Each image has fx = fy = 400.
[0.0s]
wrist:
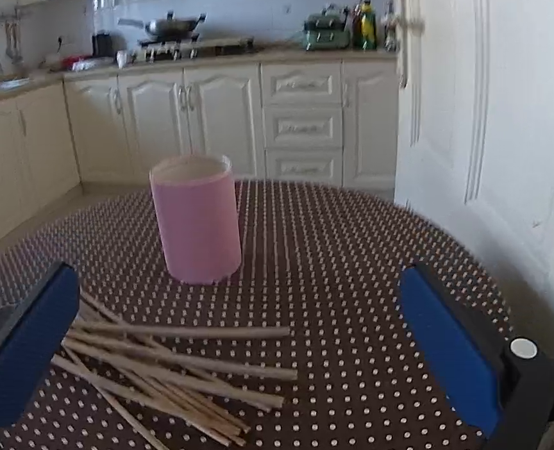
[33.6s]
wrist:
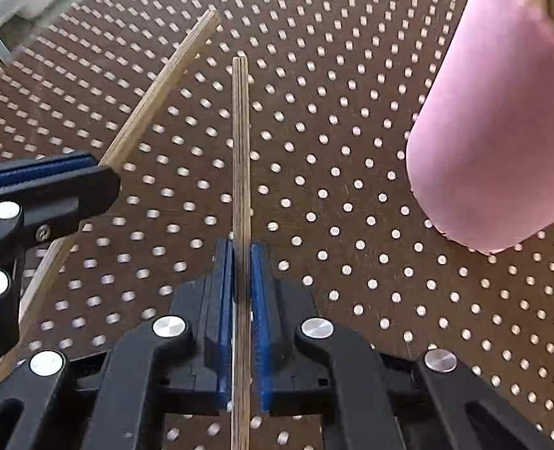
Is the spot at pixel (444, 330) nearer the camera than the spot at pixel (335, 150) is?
Yes.

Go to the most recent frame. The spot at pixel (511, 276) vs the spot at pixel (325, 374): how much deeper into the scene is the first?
10 centimeters.

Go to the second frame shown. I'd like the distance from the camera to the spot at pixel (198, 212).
18 centimeters.

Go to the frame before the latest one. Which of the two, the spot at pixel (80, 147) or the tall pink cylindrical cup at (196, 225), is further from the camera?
The spot at pixel (80, 147).

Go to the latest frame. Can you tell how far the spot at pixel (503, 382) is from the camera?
15 centimeters.

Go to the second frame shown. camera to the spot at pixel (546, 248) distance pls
17 centimeters.

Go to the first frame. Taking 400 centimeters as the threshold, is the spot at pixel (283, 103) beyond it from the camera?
No.

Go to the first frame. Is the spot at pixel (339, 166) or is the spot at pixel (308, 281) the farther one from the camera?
The spot at pixel (339, 166).

